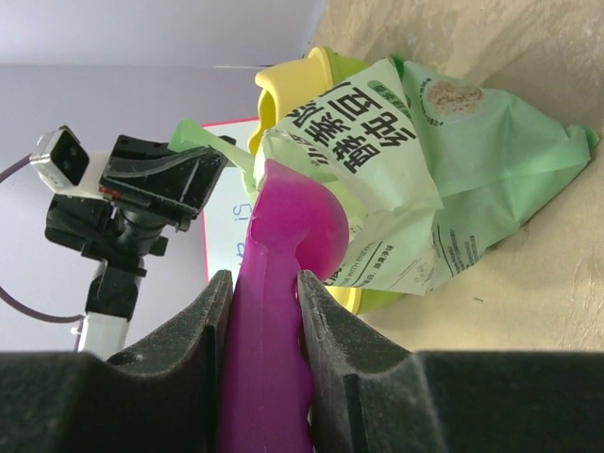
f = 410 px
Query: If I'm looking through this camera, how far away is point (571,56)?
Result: 27.8 centimeters
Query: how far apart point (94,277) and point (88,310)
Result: 4.6 centimeters
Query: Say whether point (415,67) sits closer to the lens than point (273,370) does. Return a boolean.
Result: false
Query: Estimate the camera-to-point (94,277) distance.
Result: 45.7 centimeters
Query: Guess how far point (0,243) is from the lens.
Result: 87.8 centimeters
